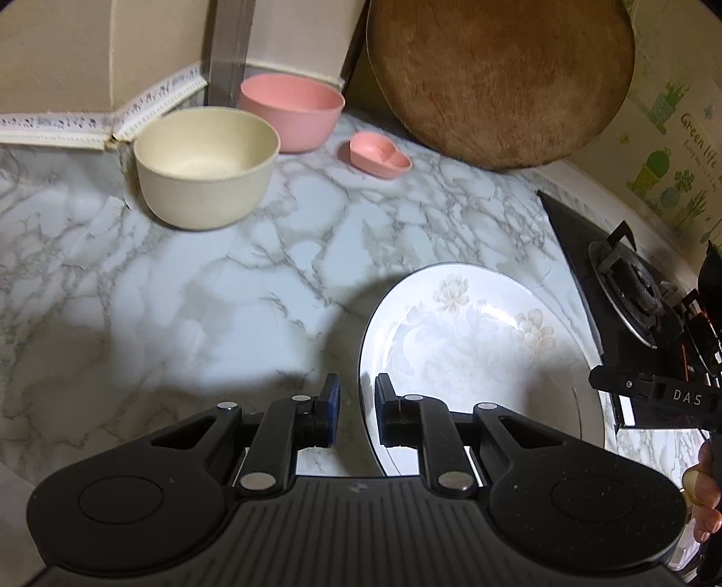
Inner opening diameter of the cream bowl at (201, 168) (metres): 0.102
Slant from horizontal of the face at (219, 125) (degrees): 75
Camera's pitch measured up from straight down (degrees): 42
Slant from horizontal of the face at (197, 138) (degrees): 78
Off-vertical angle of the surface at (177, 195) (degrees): 6
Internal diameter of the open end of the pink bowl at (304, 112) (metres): 0.100
